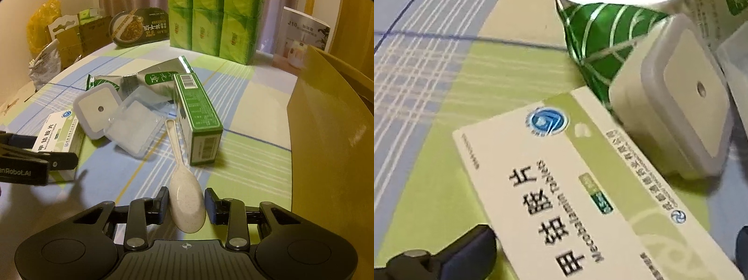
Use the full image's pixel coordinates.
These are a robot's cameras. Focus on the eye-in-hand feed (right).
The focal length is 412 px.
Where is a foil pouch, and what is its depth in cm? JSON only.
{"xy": [625, 26], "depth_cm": 20.6}
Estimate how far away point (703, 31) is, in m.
0.228
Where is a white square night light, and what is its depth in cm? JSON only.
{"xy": [675, 97], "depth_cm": 17.7}
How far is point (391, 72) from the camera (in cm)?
23.2
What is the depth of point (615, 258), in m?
0.141
